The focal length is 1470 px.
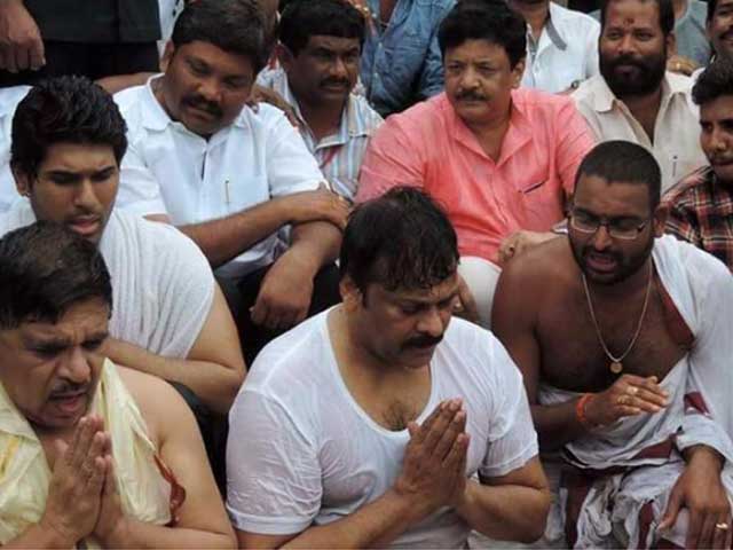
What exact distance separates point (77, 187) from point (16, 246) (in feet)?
2.36

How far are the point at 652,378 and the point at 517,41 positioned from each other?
170cm

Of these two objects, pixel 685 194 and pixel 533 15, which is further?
pixel 533 15

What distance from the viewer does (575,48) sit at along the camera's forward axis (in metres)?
6.39

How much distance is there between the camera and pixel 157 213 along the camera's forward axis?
4.59 meters

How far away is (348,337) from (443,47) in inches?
82.1

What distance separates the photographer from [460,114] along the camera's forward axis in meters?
5.32

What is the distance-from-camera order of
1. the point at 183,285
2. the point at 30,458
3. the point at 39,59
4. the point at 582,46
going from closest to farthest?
the point at 30,458, the point at 183,285, the point at 39,59, the point at 582,46

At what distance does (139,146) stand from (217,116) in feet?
0.89

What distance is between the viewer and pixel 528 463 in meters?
3.77

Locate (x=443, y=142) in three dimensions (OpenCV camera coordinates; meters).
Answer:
(0.28, -0.48, 5.29)

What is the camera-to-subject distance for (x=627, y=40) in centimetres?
578

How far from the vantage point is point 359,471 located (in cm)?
355

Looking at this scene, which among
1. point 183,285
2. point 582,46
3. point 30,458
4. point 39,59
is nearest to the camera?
point 30,458

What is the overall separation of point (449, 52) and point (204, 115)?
3.46 ft

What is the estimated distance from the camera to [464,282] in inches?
189

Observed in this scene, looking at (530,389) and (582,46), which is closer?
(530,389)

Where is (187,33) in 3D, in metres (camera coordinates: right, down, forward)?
(-0.58, -0.78, 4.79)

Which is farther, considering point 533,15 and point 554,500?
point 533,15

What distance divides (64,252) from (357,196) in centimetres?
220

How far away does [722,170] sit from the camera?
5.06m

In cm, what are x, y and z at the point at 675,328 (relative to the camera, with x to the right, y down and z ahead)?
(92, 16, 438)

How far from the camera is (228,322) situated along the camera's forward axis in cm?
404
